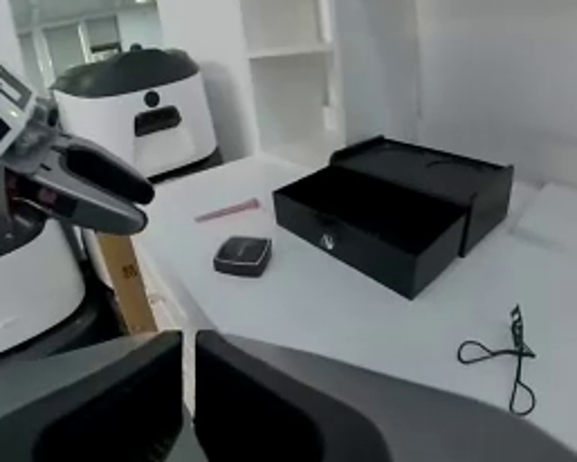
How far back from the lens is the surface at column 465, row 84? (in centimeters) 61.4
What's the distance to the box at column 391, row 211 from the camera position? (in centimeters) 50.4
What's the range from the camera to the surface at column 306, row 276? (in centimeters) 42.5
